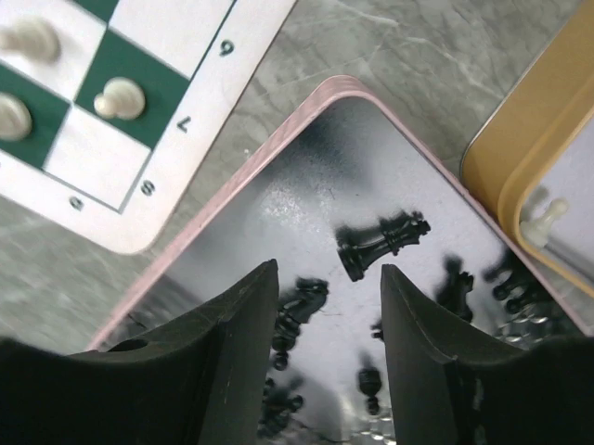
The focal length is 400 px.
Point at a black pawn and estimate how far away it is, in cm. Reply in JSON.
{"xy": [369, 382], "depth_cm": 24.8}
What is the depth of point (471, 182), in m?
0.184
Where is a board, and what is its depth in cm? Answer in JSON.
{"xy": [99, 171], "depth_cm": 18.4}
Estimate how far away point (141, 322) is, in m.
0.219
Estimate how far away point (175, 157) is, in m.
0.184
